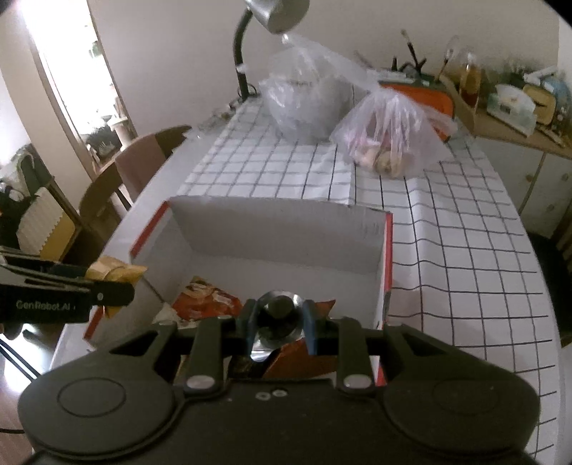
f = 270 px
- The surface at <497, 137> to the silvery foil-wrapped snack @ <281, 317>, how far?
- about 74.3cm
- Given the silvery foil-wrapped snack @ <281, 317> and the surface at <296, 373>, return the one closer to the camera.
- the silvery foil-wrapped snack @ <281, 317>
- Tell me if the surface at <191, 236> is farther away than the surface at <185, 36>. Reply YES or NO.
- NO
- So how far is the surface at <305, 218> from the surface at <493, 186>?
- about 41.5cm
